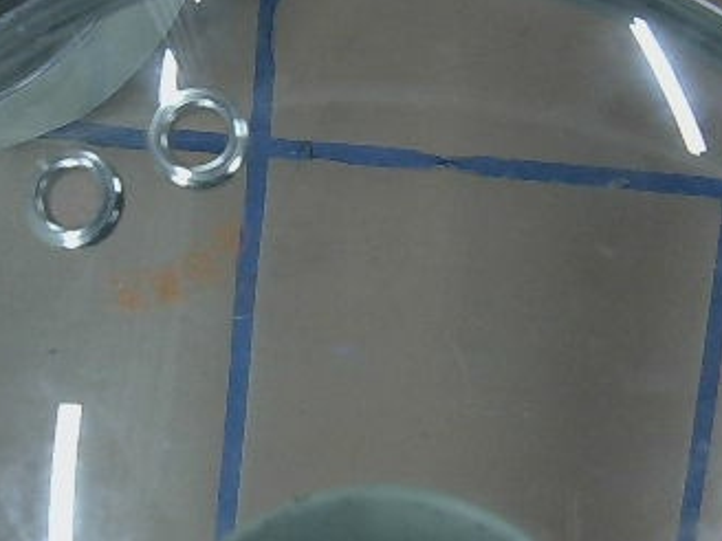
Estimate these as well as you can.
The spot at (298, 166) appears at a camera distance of 49.9 cm.
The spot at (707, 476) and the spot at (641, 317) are 8.9 cm apart.
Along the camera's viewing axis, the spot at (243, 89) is 48.8 cm out.
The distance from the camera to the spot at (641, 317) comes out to 51.9 cm.
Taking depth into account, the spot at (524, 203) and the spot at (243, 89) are 14.8 cm apart.
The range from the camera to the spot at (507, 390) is 51.7 cm.
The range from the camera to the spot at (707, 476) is 53.0 cm.
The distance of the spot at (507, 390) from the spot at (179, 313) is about 16.8 cm.
